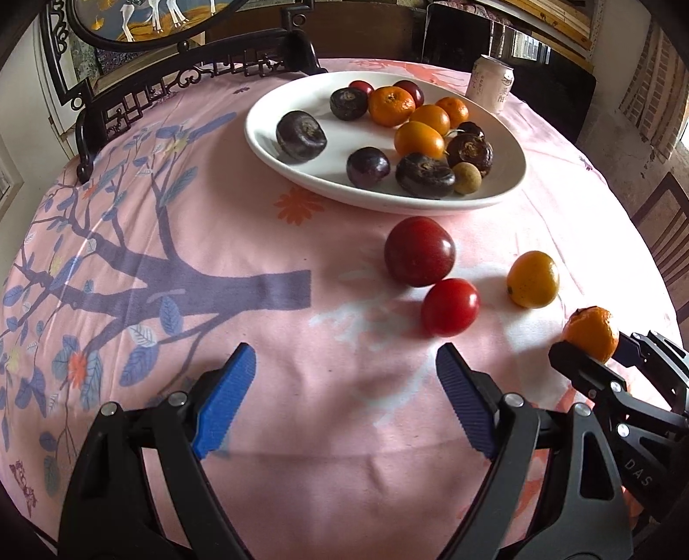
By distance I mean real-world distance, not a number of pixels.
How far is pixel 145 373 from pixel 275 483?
9.2 centimetres

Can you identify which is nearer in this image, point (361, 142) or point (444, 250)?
point (444, 250)

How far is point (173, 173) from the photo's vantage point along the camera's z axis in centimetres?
19.5

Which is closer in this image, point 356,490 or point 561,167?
point 356,490

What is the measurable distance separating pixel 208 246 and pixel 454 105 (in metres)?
0.269

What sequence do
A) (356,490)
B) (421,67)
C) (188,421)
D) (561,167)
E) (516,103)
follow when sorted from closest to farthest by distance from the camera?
1. (188,421)
2. (356,490)
3. (561,167)
4. (516,103)
5. (421,67)

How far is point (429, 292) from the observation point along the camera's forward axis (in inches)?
5.03

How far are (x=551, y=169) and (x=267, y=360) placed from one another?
359mm

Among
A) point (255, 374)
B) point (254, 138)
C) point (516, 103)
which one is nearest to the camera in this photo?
point (255, 374)

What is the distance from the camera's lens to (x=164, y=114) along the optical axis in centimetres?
27.0

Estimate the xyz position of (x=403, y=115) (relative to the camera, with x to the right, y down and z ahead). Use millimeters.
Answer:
(55, -153, 211)

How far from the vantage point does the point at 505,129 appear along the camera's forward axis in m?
0.209

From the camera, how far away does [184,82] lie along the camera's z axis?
261 millimetres

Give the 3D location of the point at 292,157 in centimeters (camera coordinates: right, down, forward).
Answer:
(-3.9, -9.1, 18.2)

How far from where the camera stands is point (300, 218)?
16.9 cm

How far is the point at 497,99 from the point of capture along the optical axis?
27.9cm

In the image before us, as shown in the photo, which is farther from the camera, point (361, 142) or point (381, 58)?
point (381, 58)

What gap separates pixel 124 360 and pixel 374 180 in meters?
0.196

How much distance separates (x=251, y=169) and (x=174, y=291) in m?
0.112

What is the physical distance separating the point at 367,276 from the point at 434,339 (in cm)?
5.1

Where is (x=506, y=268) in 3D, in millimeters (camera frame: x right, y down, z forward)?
(111, -7, 160)

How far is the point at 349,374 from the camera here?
0.408 feet

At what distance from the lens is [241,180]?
18.5cm
